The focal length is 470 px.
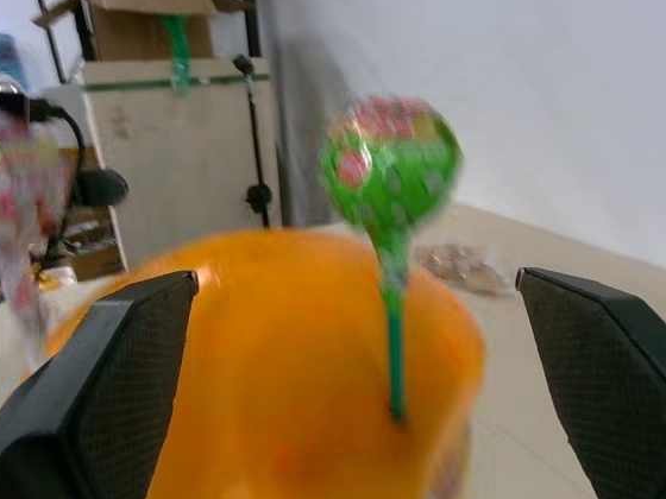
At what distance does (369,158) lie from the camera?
0.09 metres

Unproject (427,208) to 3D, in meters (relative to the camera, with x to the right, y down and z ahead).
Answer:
(0.018, -0.008, 0.089)

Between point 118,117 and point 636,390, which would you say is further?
point 118,117

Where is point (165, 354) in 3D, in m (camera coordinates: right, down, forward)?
(-0.030, 0.019, 0.085)

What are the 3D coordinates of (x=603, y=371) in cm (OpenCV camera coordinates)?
(4.2, 1.9, 7.2)

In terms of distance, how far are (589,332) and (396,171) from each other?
43 millimetres

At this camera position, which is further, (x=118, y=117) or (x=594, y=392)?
(x=118, y=117)

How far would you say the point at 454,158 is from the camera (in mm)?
89

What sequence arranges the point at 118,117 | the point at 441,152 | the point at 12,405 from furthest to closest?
the point at 118,117
the point at 441,152
the point at 12,405

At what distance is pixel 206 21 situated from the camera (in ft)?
3.48

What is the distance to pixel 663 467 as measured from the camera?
60 mm

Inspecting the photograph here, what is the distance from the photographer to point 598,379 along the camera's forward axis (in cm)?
7.3

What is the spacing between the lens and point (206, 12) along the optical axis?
1.00 m

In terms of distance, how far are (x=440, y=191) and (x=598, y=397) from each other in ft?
0.14

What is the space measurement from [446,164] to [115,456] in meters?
0.07

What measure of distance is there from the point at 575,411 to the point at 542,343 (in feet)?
0.05

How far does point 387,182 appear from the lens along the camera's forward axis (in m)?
0.09

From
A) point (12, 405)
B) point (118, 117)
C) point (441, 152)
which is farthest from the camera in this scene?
point (118, 117)

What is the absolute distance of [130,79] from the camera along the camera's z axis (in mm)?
958

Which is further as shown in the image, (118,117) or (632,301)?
(118,117)

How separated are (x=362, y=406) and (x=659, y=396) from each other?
0.06m

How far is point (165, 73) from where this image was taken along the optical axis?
983 mm
